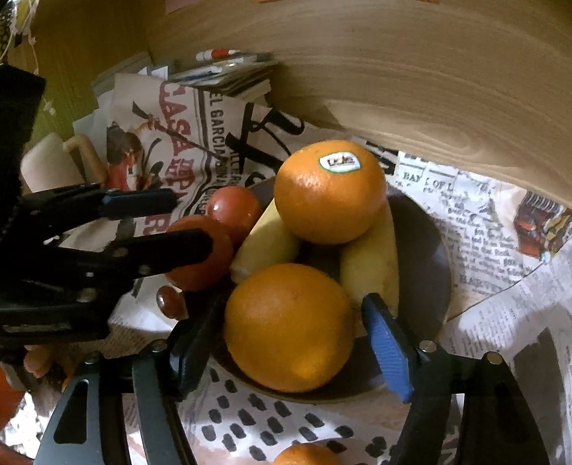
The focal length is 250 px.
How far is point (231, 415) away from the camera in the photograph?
11.4 cm

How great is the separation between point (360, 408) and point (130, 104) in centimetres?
36.4

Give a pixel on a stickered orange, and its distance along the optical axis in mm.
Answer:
(331,192), 117 mm

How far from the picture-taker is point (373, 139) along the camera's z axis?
0.27 meters

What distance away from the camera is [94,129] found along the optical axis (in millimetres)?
277

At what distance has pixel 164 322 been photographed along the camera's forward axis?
163 millimetres

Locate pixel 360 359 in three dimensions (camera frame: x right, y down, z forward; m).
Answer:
(0.042, 0.072, 0.122)

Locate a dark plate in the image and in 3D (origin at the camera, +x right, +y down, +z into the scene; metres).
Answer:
[426,251], at (0.103, 0.014, 0.159)

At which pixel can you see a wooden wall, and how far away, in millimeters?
(418,72), 182 millimeters

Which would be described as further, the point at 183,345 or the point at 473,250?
the point at 473,250

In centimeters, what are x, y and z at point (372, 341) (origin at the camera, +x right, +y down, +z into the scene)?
(3.7, 4.6, 9.2)

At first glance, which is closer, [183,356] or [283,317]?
[183,356]

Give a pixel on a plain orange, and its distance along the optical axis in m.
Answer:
(289, 327), 0.094 m

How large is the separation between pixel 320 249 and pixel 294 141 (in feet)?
0.47

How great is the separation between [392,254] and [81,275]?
15.9 cm

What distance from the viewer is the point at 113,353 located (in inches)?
5.52

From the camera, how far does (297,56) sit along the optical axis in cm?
23.7

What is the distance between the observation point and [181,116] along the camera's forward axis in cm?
22.2

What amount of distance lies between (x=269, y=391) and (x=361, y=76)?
11.43 inches

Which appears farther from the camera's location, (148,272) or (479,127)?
(479,127)

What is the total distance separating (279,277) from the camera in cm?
10.8
